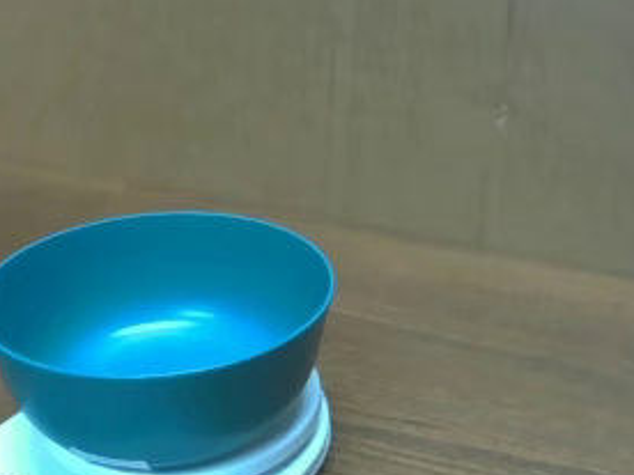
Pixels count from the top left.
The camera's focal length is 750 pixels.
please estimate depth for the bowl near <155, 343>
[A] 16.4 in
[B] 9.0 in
[A] 16.4 in

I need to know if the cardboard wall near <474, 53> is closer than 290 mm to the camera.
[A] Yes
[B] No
[B] No

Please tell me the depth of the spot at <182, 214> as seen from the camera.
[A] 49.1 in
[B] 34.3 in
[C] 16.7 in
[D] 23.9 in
[C] 16.7 in

